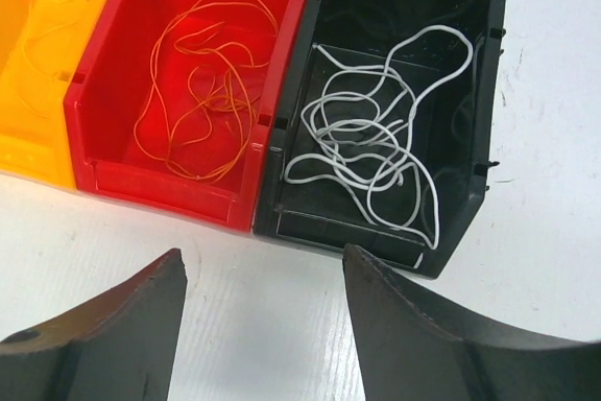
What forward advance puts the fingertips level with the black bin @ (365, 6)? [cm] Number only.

20.2

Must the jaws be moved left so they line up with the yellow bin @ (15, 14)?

Yes.

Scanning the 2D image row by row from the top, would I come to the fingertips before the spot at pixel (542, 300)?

Yes.

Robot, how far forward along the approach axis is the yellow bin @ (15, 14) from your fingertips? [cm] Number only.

24.2

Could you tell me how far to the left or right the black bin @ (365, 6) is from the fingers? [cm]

6.8 to the right

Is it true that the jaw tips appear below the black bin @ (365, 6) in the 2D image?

Yes.

